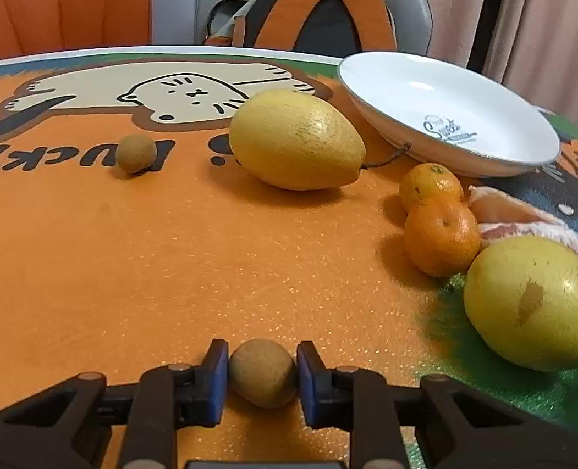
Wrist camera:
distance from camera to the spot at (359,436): 7.2 cm.
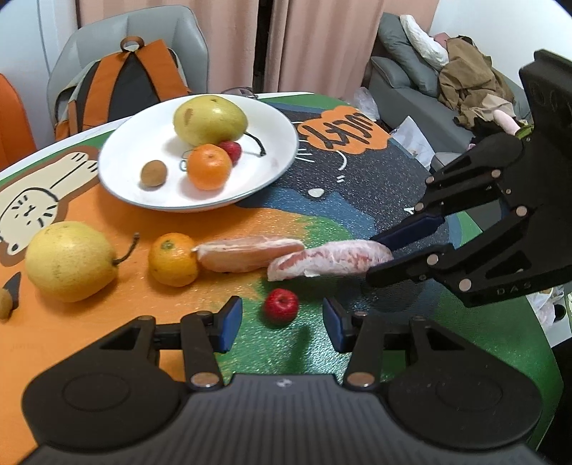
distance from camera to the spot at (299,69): 143.2 cm.
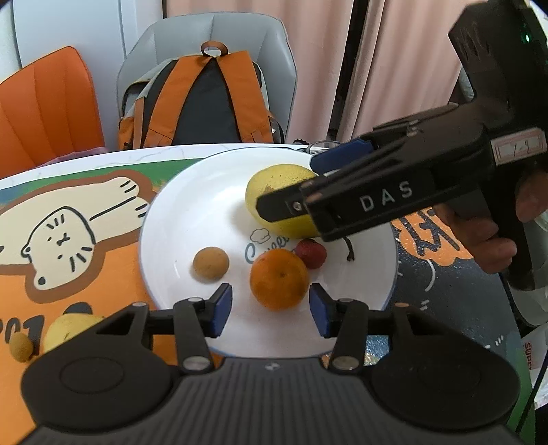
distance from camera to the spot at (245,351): 13.8 cm.
